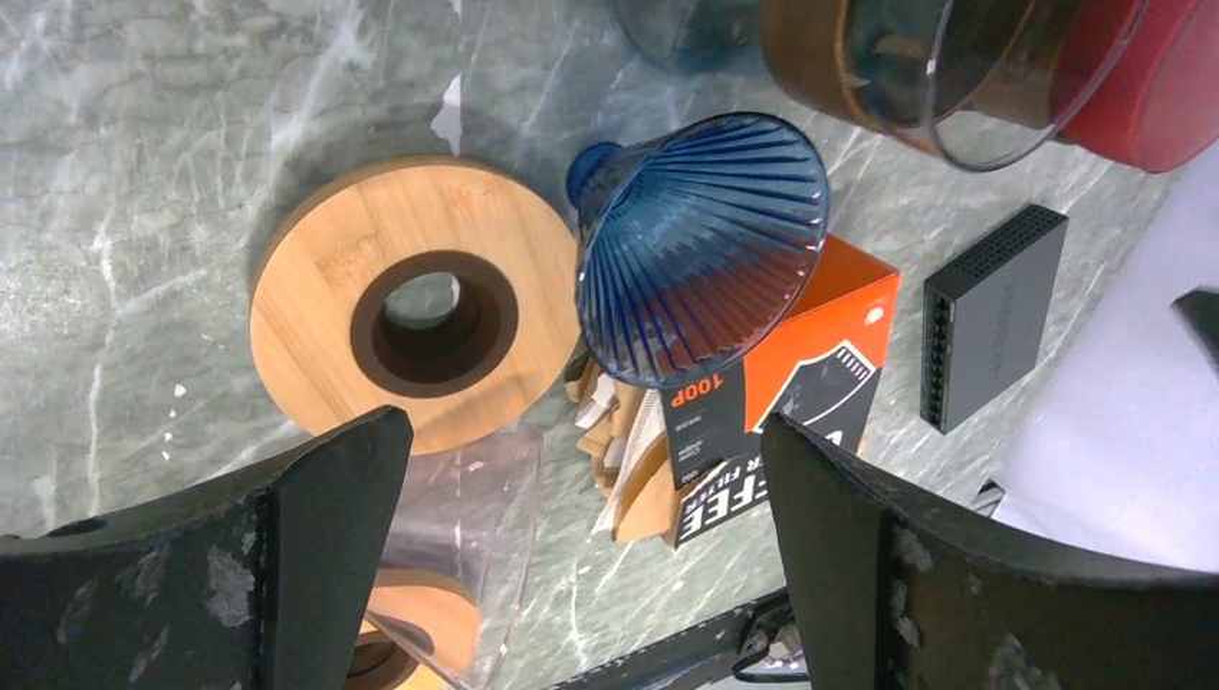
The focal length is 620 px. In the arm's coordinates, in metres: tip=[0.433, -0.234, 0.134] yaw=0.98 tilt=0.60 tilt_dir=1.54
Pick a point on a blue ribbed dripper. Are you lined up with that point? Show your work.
Blue ribbed dripper: at (700, 201)
Spot straight below the gripper: (459, 269)
Gap right in the picture ≈ 0.094 m
Gap up in the picture ≈ 0.012 m
Picture right, in the arm's axes = (cos(yaw), sin(yaw)) = (cos(0.98), sin(0.98)) = (0.557, 0.830)
Picture up, in the arm's axes = (-sin(yaw), cos(yaw)) = (-0.830, 0.557)
Move = gap right · picture right + gap up · picture up = 0.094 · (0.557, 0.830) + 0.012 · (-0.830, 0.557) = (0.042, 0.085) m
Goal = tip + move = (0.433, -0.234) + (0.042, 0.085) = (0.475, -0.149) m
Length of the move = √(0.042² + 0.085²) = 0.095 m
Lined up (within 0.02 m)? 0.095 ≥ 0.02, so no
